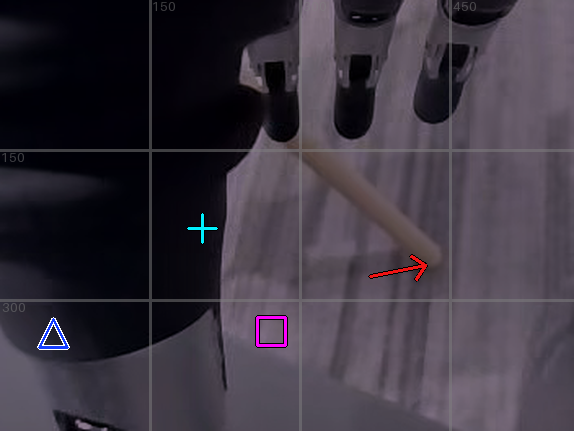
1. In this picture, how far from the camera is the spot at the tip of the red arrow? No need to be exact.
500 millimeters
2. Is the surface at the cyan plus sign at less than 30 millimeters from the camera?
No
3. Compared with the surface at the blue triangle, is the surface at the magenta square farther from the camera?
Yes
